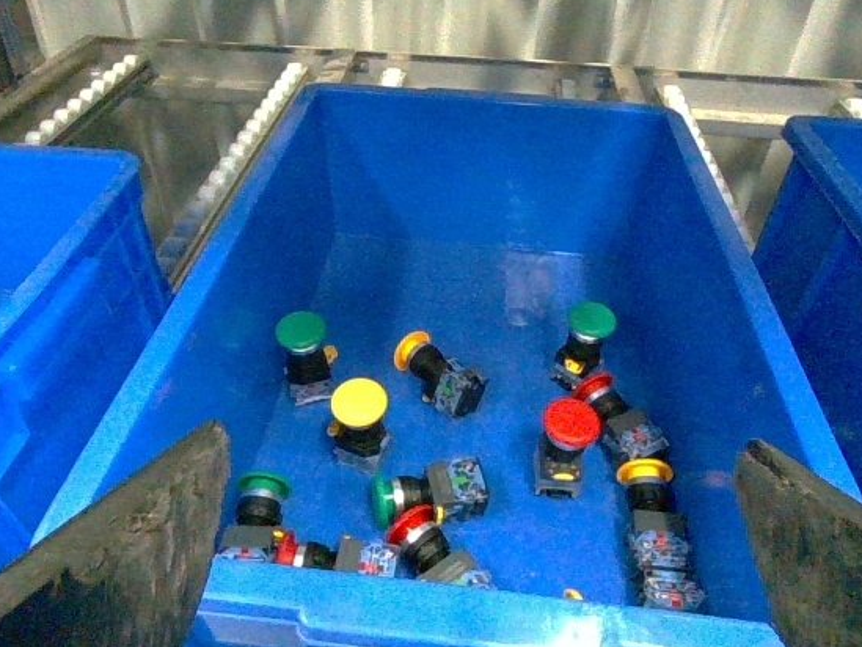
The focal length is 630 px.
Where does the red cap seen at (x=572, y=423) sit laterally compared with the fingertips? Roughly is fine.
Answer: Best guess: 94 mm to the right.
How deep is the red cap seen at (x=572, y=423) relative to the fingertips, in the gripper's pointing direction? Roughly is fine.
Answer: 250 mm from the fingertips.
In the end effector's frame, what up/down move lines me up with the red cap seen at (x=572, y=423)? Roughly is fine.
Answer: The up/down move of the end effector in its own frame that lines it up with the red cap seen at (x=572, y=423) is 207 mm down.
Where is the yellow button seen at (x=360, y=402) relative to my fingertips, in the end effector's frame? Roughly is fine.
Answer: Go 50 mm to the left, 204 mm down and 269 mm forward.
